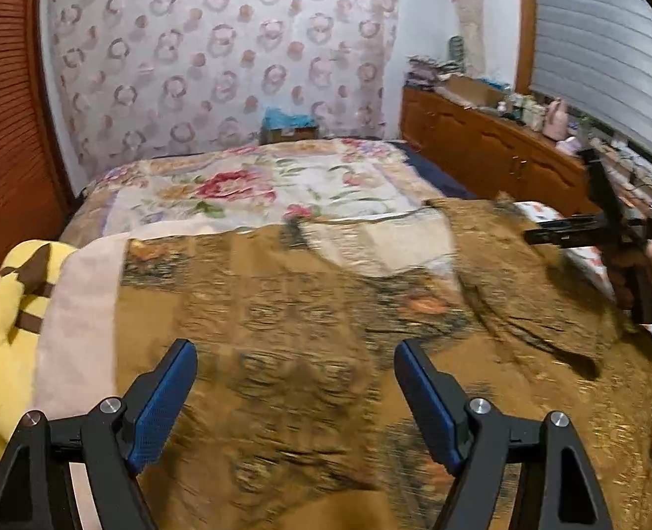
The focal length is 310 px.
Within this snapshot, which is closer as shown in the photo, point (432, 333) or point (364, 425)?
point (364, 425)

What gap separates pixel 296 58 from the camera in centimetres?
161.0

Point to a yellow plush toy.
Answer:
(0, 344)

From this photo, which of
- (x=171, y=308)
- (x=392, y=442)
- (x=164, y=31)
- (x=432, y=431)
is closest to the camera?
(x=432, y=431)

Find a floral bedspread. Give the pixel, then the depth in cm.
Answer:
(262, 186), 99.3 cm

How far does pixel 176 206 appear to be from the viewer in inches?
34.37

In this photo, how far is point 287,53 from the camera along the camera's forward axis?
157.2 cm

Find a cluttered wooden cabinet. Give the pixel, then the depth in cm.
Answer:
(490, 141), 139.4 cm

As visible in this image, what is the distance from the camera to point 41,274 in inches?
11.83

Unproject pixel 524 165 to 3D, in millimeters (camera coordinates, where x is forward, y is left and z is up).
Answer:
(1231, -1000, 488)

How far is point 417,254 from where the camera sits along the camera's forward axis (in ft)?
0.998

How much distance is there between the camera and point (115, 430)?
0.056m

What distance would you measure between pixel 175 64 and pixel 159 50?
5.81 inches

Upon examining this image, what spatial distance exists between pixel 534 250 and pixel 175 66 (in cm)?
192.5

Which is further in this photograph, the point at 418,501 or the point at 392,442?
the point at 392,442

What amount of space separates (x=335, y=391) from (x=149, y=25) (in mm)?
1998

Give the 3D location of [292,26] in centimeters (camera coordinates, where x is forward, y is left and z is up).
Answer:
(146.0, 16.3, 147.3)

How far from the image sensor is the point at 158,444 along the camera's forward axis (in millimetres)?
66

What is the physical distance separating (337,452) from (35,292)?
1.480ft

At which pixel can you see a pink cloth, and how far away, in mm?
(79, 310), 173 mm

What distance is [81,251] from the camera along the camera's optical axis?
21.8 cm
